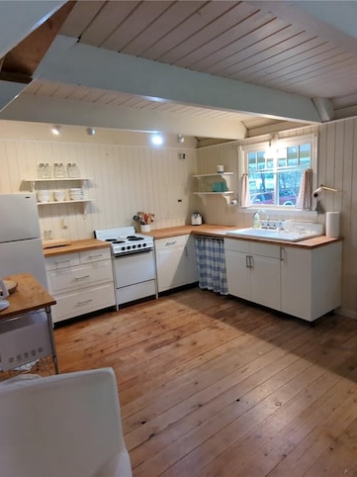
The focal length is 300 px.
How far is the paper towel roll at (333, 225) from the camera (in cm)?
324.6
